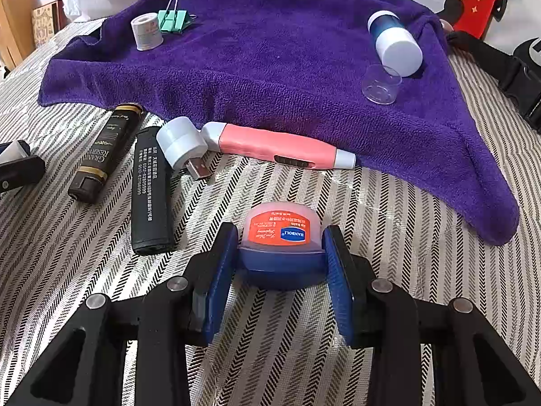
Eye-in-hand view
Question: Leave the rightmost of the two items and take the other. Which one gets taken, the black bar or the orange lid? Return JSON.
Answer: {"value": "the black bar"}

Question: Which way does the brown tube slide in the picture if it's pulled toward the orange lid, left or right? Return JSON.
Answer: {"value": "right"}

Question: Which of the orange lid or the white USB plug leaves more empty space between itself and the top of the image? Return JSON.
Answer: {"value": "the orange lid"}

Question: If the photo were rotated 90 degrees clockwise, which would be further left: the orange lid or the brown tube? Return JSON.
Answer: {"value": "the orange lid"}

Question: If I poke the black bar on its right side, will it slide toward the centre of the photo? Return JSON.
Answer: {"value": "no"}

